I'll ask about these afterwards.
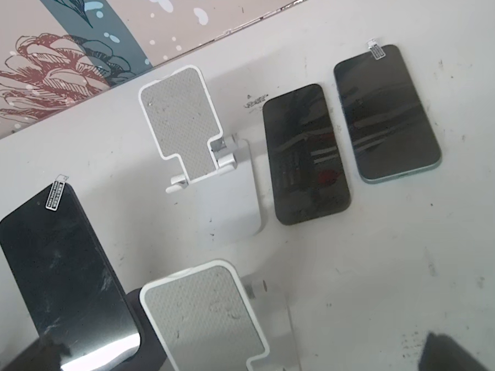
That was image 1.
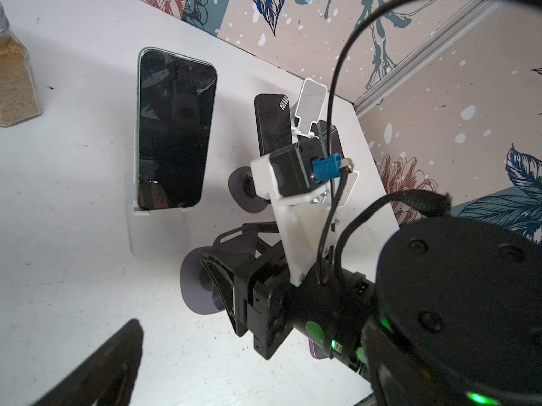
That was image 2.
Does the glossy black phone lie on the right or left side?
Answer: Left.
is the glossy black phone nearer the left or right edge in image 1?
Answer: Right.
